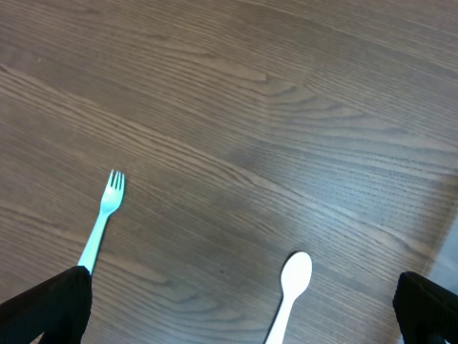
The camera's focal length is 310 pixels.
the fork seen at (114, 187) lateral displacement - 16.6 centimetres left
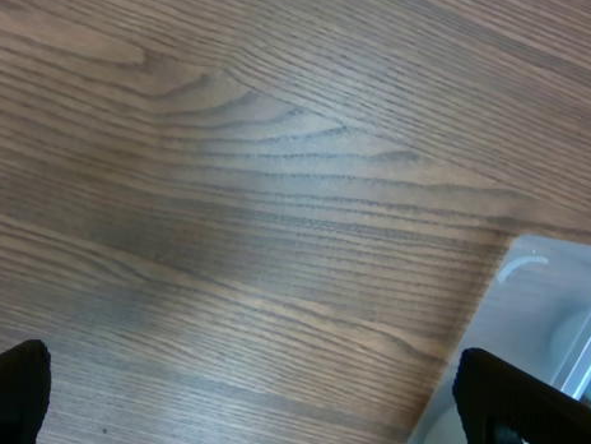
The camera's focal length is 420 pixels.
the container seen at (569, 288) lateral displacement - 23.3 centimetres right
